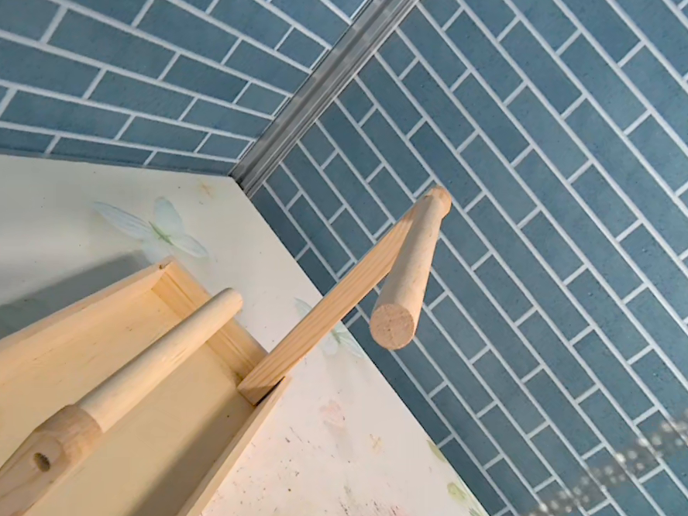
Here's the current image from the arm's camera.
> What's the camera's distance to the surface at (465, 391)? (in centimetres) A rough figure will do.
73cm
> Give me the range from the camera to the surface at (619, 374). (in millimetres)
637mm
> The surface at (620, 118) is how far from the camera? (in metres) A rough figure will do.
0.61m
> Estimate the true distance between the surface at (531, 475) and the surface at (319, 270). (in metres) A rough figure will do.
0.42m
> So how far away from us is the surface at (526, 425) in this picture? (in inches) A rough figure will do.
27in
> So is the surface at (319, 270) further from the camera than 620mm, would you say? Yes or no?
yes
